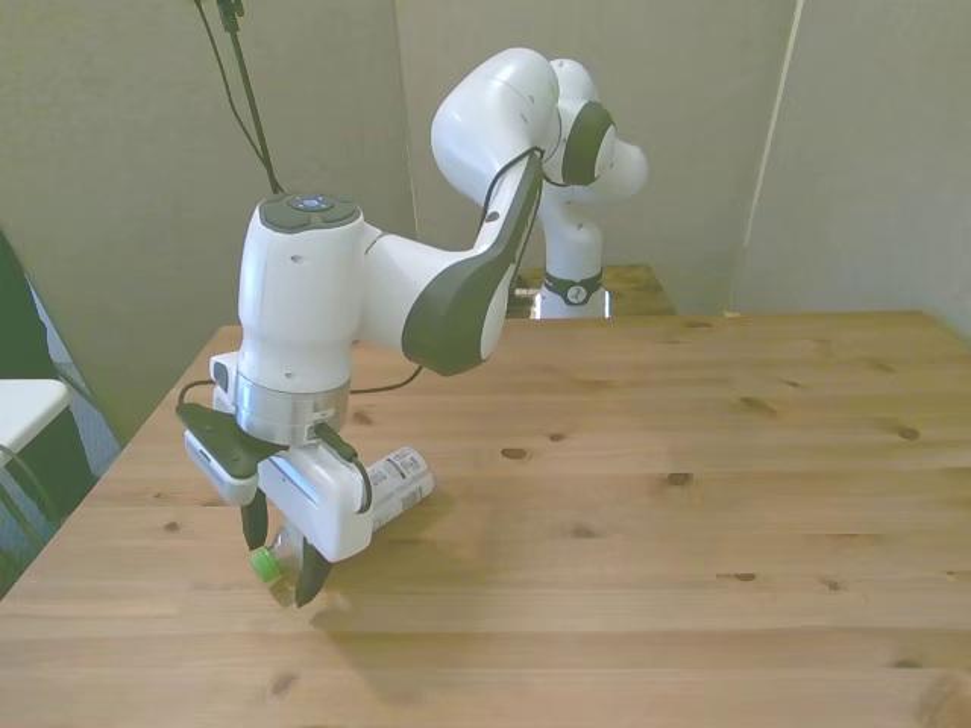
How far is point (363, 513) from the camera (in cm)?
45.6
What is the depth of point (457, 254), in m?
0.491
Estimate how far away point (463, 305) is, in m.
0.454
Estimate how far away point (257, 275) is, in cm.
40.0
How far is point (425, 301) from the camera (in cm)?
45.7
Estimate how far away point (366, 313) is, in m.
0.476
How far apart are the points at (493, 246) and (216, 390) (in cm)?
27.5
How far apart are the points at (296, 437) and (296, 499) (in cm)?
5.5
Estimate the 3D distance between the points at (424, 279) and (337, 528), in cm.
19.9
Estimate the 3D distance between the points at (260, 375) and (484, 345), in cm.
17.1
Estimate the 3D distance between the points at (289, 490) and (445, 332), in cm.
17.9
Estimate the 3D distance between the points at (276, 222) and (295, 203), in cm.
2.5
